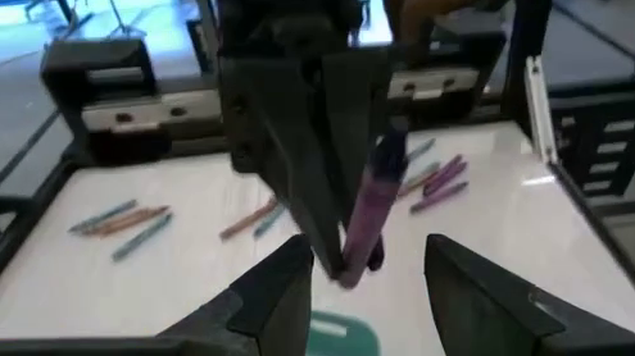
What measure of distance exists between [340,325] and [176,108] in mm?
252

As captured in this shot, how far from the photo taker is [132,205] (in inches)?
24.20

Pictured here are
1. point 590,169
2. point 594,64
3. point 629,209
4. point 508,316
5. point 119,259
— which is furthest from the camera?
point 594,64

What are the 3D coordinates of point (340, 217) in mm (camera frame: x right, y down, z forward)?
(8, 14, 145)

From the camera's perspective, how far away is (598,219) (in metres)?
0.477

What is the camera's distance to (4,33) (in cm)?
421.2

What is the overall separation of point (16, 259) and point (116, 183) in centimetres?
17.1

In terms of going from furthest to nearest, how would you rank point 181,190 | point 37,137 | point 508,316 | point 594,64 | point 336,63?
1. point 594,64
2. point 37,137
3. point 181,190
4. point 336,63
5. point 508,316

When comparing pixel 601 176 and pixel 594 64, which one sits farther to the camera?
pixel 594 64

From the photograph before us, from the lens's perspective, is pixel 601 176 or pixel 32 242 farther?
pixel 601 176

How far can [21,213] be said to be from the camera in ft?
1.970

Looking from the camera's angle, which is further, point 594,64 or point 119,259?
point 594,64

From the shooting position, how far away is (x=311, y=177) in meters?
0.146

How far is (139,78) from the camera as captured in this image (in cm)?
17.7

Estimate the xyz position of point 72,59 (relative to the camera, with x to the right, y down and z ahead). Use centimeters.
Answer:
(-9.6, -4.6, 16.4)

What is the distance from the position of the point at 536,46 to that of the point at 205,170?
1.761 feet

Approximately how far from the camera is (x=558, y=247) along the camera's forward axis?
0.462 metres

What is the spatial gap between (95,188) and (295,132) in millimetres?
614

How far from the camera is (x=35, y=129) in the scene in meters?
2.650

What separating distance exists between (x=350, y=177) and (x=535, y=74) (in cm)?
57.8

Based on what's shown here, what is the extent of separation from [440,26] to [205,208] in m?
0.466

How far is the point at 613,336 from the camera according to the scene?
0.055 meters

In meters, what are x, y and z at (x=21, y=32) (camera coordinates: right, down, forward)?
(-2.938, -1.443, 4.181)
